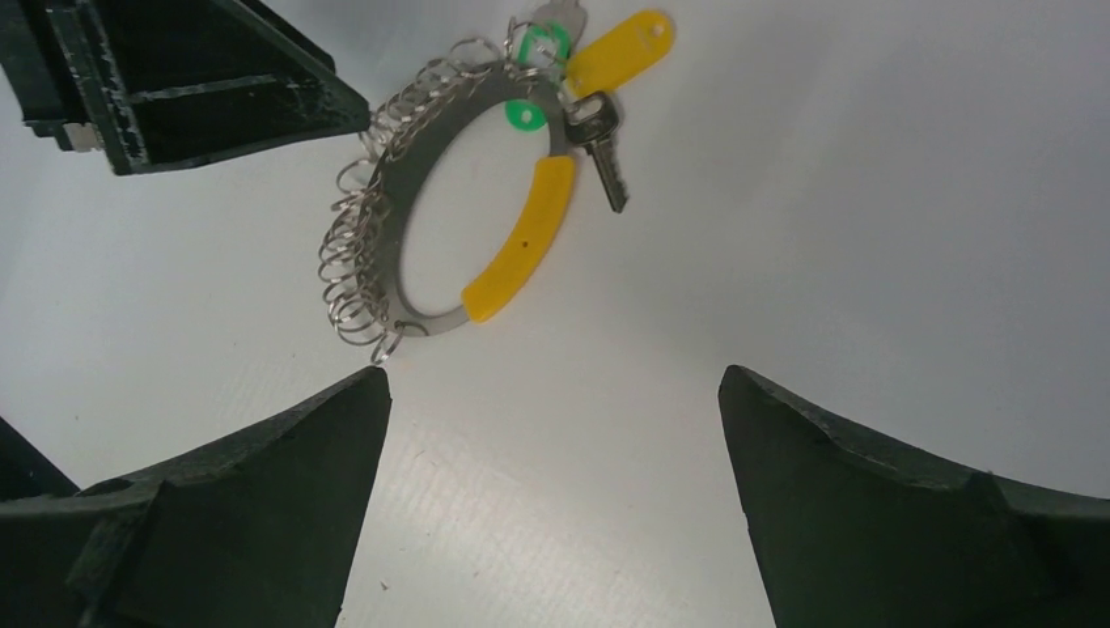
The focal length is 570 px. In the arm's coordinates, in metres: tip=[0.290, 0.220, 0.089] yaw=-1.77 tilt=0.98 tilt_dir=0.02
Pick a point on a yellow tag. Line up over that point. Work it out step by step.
Yellow tag: at (638, 42)
Where the gripper would land: (617, 367)
Error right in the picture ≈ 0.010 m
Error up in the picture ≈ 0.137 m
Picture right, in the arm's axes = (cos(yaw), sin(yaw)) = (cos(-1.77), sin(-1.77)) = (-0.198, -0.980)
Picture up, in the arm's axes = (-sin(yaw), cos(yaw)) = (0.980, -0.198)
Move = error right × picture right + error up × picture up = 0.010 × (-0.198, -0.980) + 0.137 × (0.980, -0.198) = (0.132, -0.037) m
New position = tip + move = (0.290, 0.220) + (0.132, -0.037) = (0.422, 0.183) m
Distance to move = √(0.132² + (-0.037)²) = 0.137 m
Lined up before the move (within 0.02 m)? 0.137 ≥ 0.02, so no
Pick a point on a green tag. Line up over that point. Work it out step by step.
Green tag: at (521, 111)
Where the gripper would land: (617, 367)
Error right in the picture ≈ -0.042 m
Error up in the picture ≈ 0.113 m
Picture right, in the arm's axes = (cos(yaw), sin(yaw)) = (cos(-1.77), sin(-1.77)) = (-0.198, -0.980)
Picture up, in the arm's axes = (-sin(yaw), cos(yaw)) = (0.980, -0.198)
Move = error right × picture right + error up × picture up = -0.042 × (-0.198, -0.980) + 0.113 × (0.980, -0.198) = (0.119, 0.019) m
New position = tip + move = (0.290, 0.220) + (0.119, 0.019) = (0.409, 0.239) m
Distance to move = √(0.119² + 0.019²) = 0.121 m
Lined up before the move (within 0.02 m)? 0.121 ≥ 0.02, so no
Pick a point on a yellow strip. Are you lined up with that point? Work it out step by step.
Yellow strip: at (491, 291)
Where the gripper would land: (617, 367)
Error right in the picture ≈ -0.055 m
Error up in the picture ≈ 0.033 m
Picture right, in the arm's axes = (cos(yaw), sin(yaw)) = (cos(-1.77), sin(-1.77)) = (-0.198, -0.980)
Picture up, in the arm's axes = (-sin(yaw), cos(yaw)) = (0.980, -0.198)
Move = error right × picture right + error up × picture up = -0.055 × (-0.198, -0.980) + 0.033 × (0.980, -0.198) = (0.043, 0.047) m
New position = tip + move = (0.290, 0.220) + (0.043, 0.047) = (0.333, 0.267) m
Distance to move = √(0.043² + 0.047²) = 0.064 m
Lined up (within 0.02 m)? 0.064 ≥ 0.02, so no
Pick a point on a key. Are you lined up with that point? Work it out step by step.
Key: at (590, 121)
Where the gripper would land: (617, 367)
Error right in the picture ≈ -0.010 m
Error up in the picture ≈ 0.104 m
Picture right, in the arm's axes = (cos(yaw), sin(yaw)) = (cos(-1.77), sin(-1.77)) = (-0.198, -0.980)
Picture up, in the arm's axes = (-sin(yaw), cos(yaw)) = (0.980, -0.198)
Move = error right × picture right + error up × picture up = -0.010 × (-0.198, -0.980) + 0.104 × (0.980, -0.198) = (0.104, -0.011) m
New position = tip + move = (0.290, 0.220) + (0.104, -0.011) = (0.394, 0.209) m
Distance to move = √(0.104² + (-0.011)²) = 0.105 m
Lined up (within 0.02 m)? 0.105 ≥ 0.02, so no
